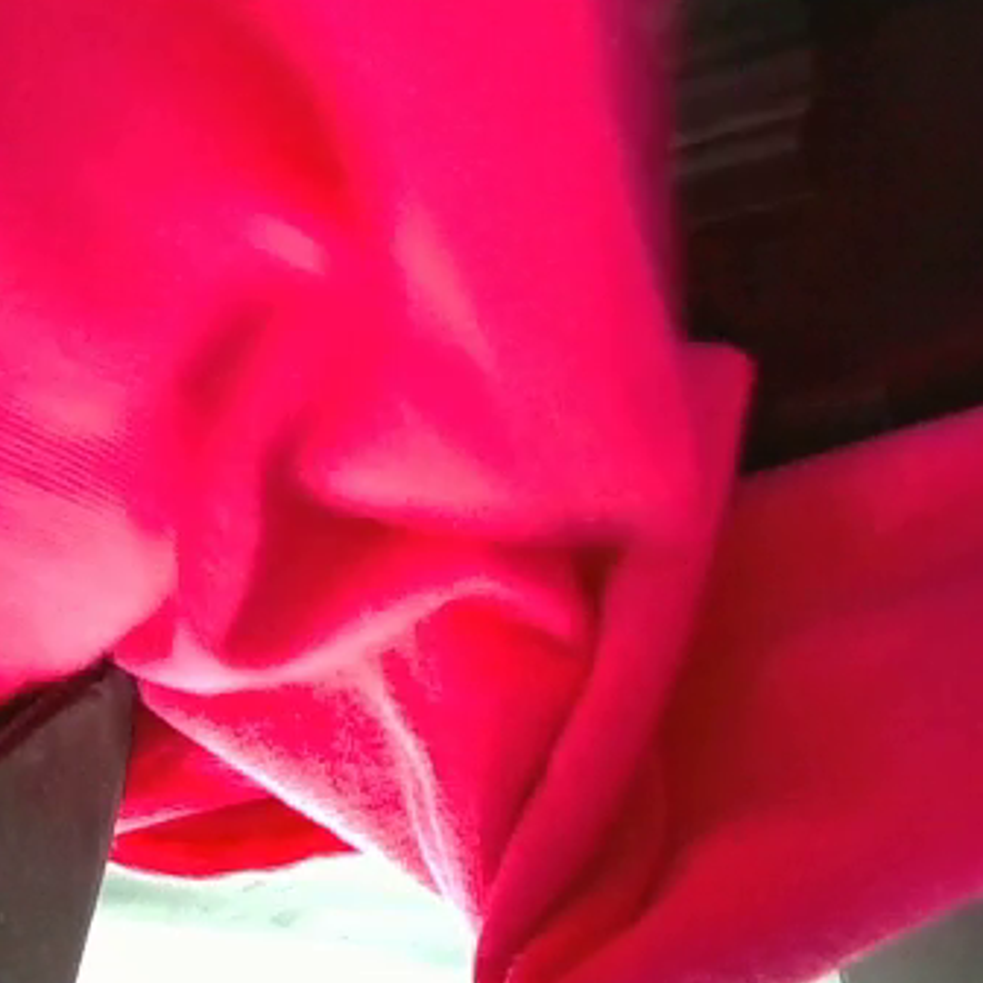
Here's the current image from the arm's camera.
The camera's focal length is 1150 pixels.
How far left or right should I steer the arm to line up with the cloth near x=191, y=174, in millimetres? 18 to the left
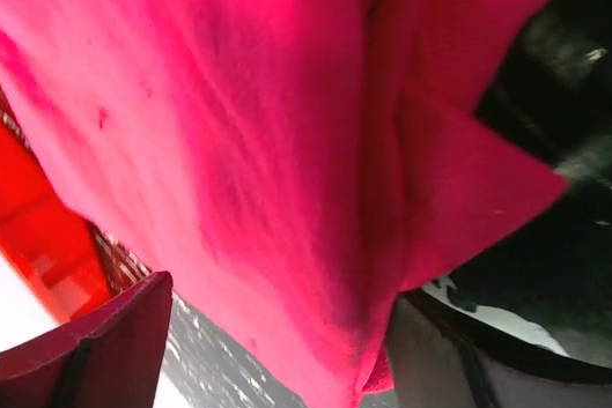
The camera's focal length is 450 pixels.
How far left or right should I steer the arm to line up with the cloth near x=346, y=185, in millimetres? 16 to the right
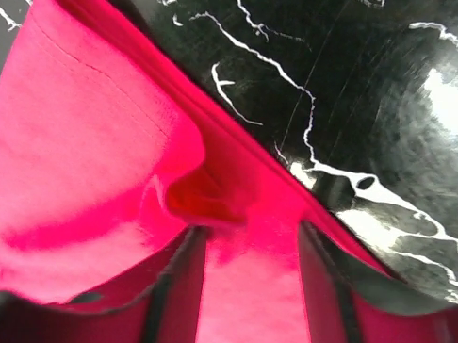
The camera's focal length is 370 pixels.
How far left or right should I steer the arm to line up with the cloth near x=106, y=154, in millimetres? 63 to the left
